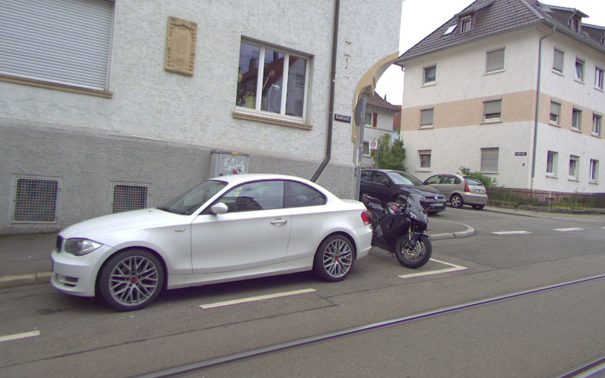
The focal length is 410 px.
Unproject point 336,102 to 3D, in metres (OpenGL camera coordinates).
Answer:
(0.87, 2.14, -10.52)

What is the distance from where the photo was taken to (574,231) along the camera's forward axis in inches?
461

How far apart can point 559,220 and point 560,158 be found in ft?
43.6

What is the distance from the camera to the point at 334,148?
10581 mm

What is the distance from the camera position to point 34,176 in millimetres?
6874

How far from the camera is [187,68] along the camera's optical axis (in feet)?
27.2

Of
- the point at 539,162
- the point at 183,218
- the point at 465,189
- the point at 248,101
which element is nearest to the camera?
the point at 183,218

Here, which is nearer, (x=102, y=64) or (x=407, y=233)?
(x=407, y=233)

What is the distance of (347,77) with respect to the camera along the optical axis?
1070cm

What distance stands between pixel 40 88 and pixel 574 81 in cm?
2879

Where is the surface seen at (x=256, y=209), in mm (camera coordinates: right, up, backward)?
(-569, -239, -5001)

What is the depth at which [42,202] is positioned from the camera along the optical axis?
7106mm

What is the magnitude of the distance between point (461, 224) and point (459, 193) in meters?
8.08

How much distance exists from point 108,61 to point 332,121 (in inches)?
214

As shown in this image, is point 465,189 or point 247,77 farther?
point 465,189

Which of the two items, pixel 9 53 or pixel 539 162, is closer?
pixel 9 53

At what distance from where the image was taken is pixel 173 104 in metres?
8.17

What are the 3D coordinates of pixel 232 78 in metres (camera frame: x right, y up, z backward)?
(-1.57, 2.35, -8.87)

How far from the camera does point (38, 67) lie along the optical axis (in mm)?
6920

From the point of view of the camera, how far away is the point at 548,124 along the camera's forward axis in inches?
952

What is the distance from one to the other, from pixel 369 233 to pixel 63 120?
18.6ft

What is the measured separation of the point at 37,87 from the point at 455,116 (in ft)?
81.3

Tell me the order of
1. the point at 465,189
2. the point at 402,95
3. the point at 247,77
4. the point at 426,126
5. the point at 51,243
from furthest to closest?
the point at 402,95 → the point at 426,126 → the point at 465,189 → the point at 247,77 → the point at 51,243
